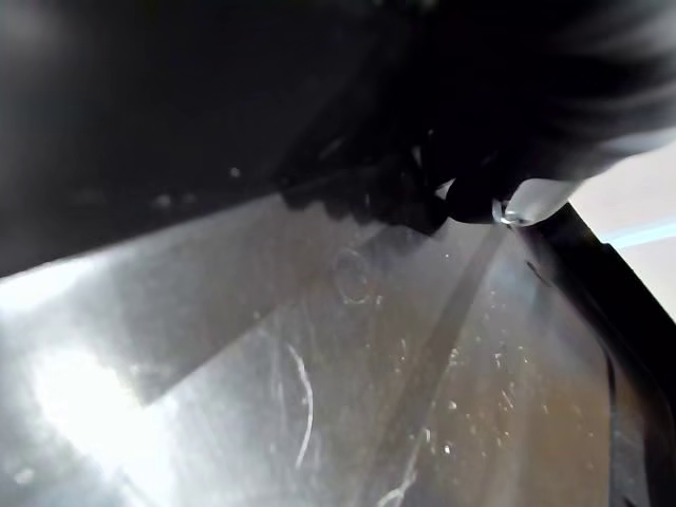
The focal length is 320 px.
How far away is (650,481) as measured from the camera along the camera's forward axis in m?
0.119

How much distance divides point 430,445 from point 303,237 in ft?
0.170

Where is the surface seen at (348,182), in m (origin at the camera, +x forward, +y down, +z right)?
(0.079, -0.020, 0.000)

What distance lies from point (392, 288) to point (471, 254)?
0.044 meters

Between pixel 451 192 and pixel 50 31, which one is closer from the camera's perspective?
pixel 50 31

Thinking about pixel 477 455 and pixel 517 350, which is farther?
pixel 517 350

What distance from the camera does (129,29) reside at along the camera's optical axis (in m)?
0.040

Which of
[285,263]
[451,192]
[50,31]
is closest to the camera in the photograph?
[50,31]

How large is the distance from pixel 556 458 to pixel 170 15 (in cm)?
13.6

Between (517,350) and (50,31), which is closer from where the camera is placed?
(50,31)

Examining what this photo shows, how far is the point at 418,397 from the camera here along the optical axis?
2.83 inches

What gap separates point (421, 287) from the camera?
0.087m

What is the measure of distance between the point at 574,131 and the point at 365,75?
3.9 centimetres

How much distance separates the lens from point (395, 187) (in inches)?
3.50

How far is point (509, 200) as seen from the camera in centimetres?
7.1

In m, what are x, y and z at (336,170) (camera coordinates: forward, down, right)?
(0.077, -0.022, -0.003)

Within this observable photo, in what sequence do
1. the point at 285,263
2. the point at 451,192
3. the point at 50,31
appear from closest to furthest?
the point at 50,31 → the point at 285,263 → the point at 451,192

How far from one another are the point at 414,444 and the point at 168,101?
7.5cm

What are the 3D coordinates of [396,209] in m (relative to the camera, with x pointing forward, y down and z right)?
(0.089, -0.015, 0.014)

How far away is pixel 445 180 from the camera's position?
8.5cm

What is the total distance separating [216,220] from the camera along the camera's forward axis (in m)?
0.055

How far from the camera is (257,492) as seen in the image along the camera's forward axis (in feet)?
0.147

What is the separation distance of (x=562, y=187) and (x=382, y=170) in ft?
0.134
